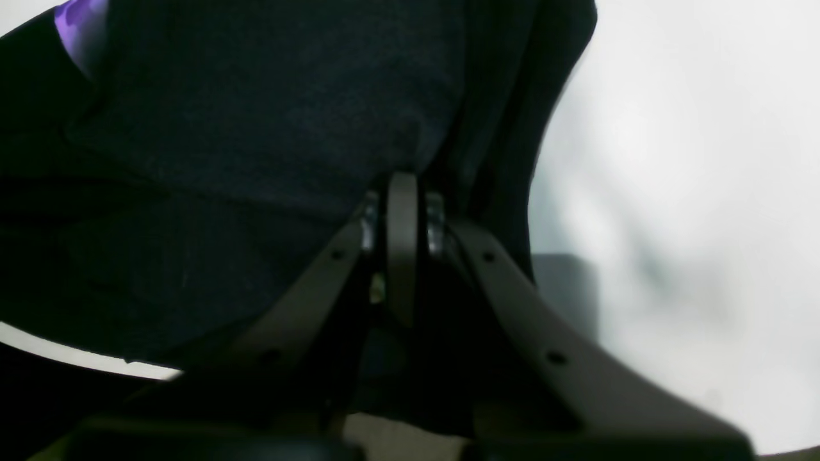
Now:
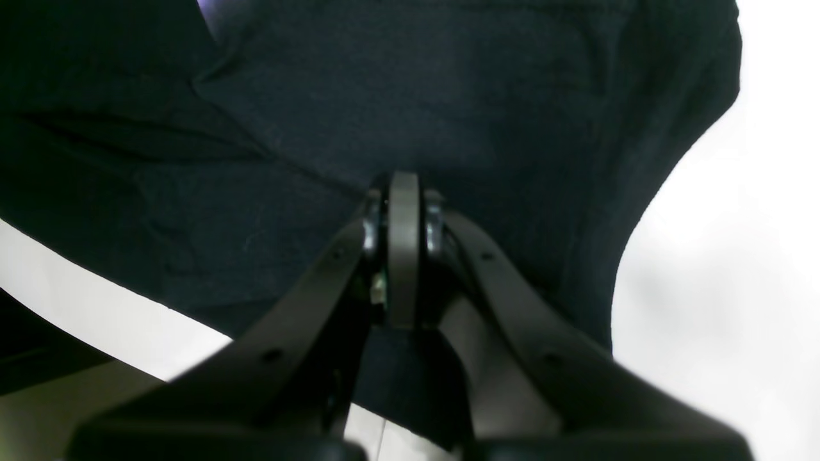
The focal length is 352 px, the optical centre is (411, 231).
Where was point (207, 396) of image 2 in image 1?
on the gripper
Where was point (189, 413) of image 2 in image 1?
on the gripper
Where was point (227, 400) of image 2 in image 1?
on the gripper
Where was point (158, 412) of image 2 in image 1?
on the gripper
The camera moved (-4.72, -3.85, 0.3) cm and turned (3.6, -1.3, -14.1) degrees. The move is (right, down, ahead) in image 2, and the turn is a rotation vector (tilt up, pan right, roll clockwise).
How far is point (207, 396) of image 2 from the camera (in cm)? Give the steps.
Match in image 1: it moves with the camera, so can't triangulate
Estimated depth ~ 4.9 cm
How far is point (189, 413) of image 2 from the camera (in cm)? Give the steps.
Match in image 1: it moves with the camera, so can't triangulate
Estimated depth ~ 4.6 cm
